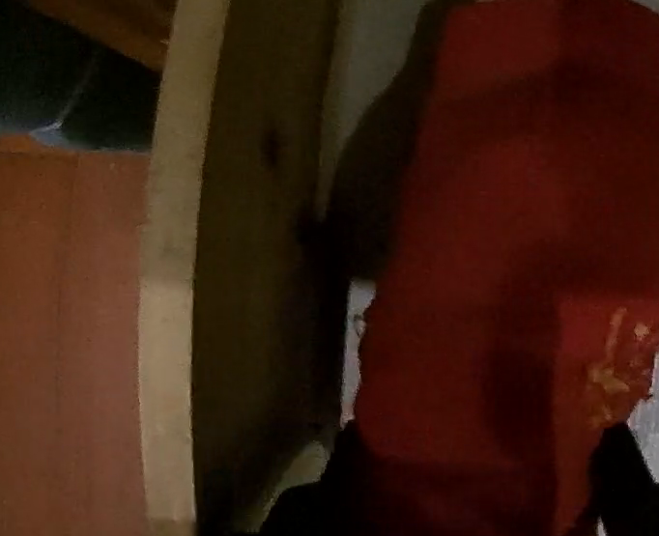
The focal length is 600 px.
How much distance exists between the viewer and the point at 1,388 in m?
0.53

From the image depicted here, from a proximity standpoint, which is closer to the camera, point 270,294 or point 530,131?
point 530,131

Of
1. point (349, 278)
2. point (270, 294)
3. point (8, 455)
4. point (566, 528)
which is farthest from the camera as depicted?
point (8, 455)

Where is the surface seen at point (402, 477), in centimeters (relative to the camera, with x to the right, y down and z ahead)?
(1.2, 3.7, 10.1)

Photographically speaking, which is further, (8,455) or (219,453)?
(8,455)

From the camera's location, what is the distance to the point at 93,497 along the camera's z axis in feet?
1.68

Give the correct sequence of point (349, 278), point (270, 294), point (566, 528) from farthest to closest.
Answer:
1. point (349, 278)
2. point (270, 294)
3. point (566, 528)

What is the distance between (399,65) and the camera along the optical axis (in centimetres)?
14.2

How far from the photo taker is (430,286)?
4.05 inches

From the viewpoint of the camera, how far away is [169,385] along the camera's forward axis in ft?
0.29

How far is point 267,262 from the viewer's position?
4.64 inches

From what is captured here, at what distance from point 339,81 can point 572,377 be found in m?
0.09

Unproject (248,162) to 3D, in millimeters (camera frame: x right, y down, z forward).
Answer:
(-15, -18, 104)

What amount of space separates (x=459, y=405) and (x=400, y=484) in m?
0.02

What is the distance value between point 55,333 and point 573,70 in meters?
0.51

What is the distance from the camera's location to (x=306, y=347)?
0.14 metres

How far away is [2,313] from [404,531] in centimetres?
54.5

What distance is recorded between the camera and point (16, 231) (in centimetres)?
51.4

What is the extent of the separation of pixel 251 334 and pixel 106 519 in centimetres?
50.2

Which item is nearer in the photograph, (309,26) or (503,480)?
(503,480)

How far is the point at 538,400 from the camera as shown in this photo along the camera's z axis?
94 millimetres

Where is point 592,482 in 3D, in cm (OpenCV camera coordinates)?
(4.6, 4.0, 9.6)

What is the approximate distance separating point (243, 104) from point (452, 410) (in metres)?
0.06
